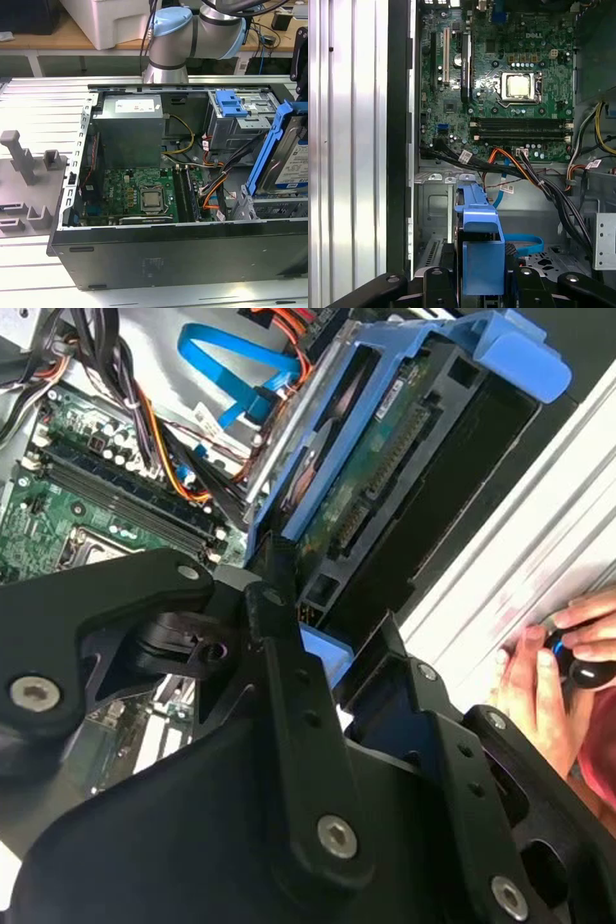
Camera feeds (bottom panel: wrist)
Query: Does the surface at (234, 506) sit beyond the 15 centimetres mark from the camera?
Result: Yes.
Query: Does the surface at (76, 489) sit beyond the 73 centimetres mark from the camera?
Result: No.
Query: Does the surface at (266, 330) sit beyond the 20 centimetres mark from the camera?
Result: Yes.
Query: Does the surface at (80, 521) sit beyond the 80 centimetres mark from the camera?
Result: No.
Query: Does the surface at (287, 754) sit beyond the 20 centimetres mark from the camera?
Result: No.
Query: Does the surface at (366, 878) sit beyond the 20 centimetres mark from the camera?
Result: No.
